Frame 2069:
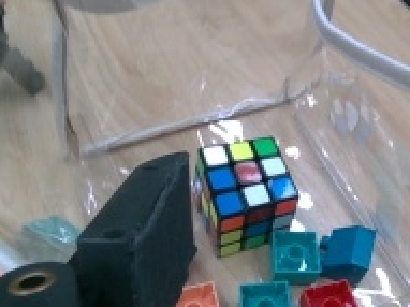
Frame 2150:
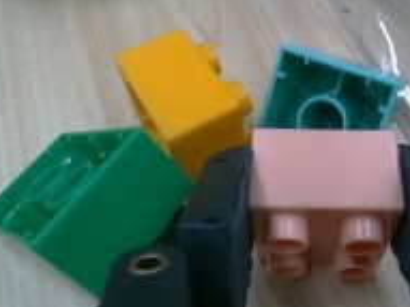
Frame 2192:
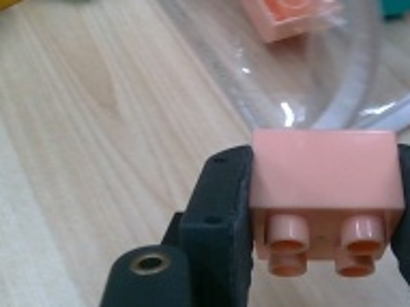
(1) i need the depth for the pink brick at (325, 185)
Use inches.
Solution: 3.2 in
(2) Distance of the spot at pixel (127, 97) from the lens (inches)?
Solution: 7.9 in
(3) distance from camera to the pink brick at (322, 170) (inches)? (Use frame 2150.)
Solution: 3.2 in
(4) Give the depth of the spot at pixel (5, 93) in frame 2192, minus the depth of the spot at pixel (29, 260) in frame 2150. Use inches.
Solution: 3.1 in
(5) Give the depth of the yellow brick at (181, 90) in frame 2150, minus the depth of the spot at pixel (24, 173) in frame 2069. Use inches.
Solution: -10.5 in
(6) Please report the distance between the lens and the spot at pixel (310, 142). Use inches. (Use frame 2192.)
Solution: 3.5 in
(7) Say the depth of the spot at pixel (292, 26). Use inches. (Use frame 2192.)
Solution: 7.2 in
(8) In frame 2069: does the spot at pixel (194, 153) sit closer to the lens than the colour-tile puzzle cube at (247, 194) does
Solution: No
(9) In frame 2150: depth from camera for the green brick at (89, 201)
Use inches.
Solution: 3.8 in
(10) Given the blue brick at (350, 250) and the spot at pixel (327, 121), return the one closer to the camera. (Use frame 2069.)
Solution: The blue brick at (350, 250)
